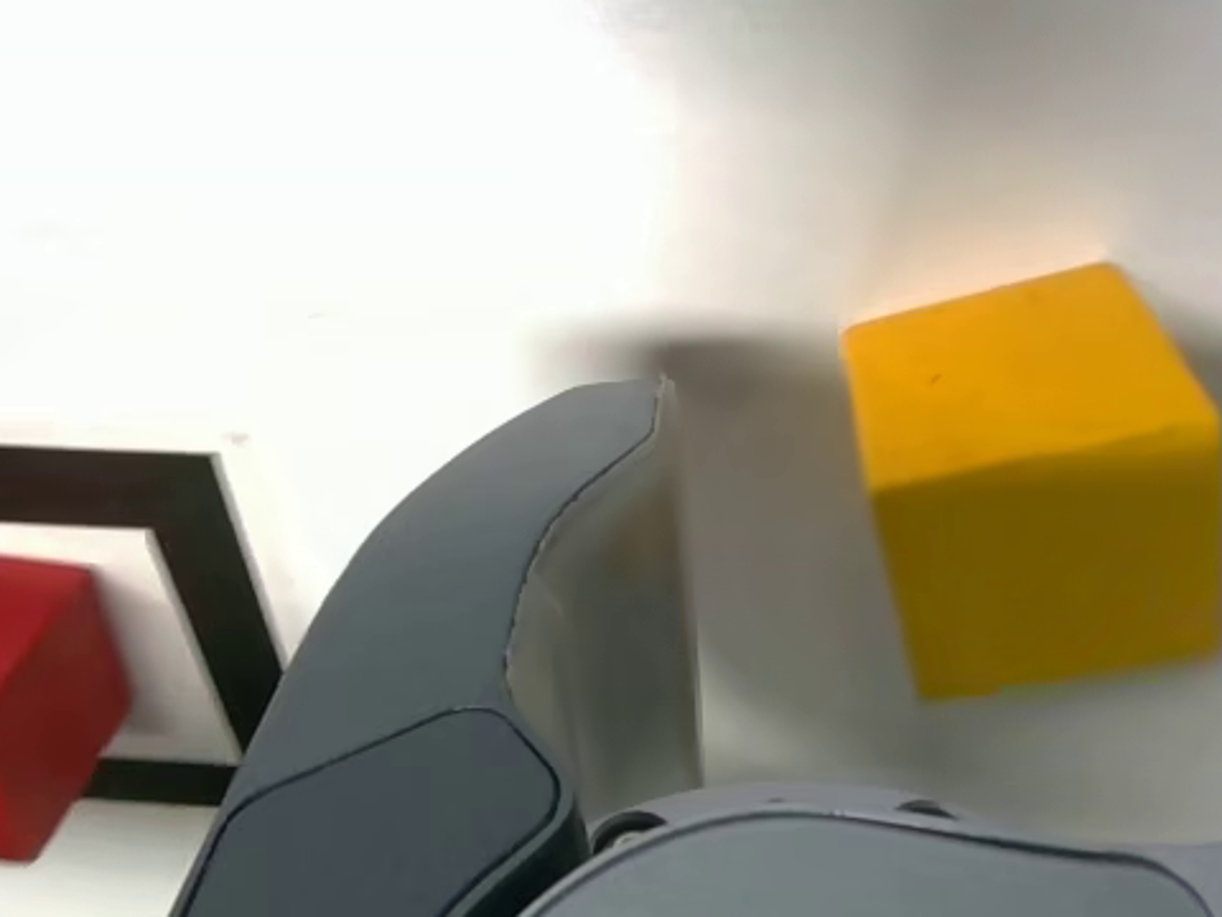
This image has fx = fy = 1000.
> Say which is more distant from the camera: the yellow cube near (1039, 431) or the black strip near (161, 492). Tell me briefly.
The more distant is the black strip.
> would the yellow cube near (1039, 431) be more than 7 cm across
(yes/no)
no
